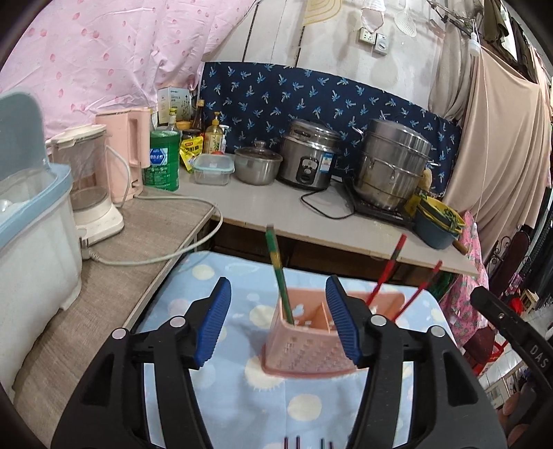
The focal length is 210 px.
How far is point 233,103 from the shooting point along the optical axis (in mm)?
947

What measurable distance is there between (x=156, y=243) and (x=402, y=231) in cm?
81.1

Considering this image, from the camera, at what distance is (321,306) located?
0.852ft

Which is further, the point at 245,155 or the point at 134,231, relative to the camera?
the point at 245,155

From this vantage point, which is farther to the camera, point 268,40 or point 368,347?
point 268,40

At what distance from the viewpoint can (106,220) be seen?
0.34m

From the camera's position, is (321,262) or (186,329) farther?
(321,262)

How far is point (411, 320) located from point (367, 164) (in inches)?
21.75

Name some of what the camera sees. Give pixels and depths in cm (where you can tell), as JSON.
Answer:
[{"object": "blender", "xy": [86, 180]}, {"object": "blue dotted tablecloth", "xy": [242, 331], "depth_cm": 32.4}, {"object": "rice cooker", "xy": [309, 155], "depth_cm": 75.5}, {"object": "counter", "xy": [270, 214], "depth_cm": 61.8}, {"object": "steel steamer pot", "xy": [390, 169], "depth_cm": 64.6}, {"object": "white bin", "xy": [31, 241]}]

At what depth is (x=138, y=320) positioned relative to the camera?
0.28 metres

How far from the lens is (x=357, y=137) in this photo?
3.130 ft

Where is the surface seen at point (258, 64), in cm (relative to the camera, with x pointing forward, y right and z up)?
(81.6, -9.1, 77.4)

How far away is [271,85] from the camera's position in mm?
869

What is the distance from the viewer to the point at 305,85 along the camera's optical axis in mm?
849

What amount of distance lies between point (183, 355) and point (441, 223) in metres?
0.83

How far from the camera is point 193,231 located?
0.43 meters

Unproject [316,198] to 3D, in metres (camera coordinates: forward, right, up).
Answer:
(0.799, 0.149, 0.096)

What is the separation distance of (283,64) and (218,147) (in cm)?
58.0
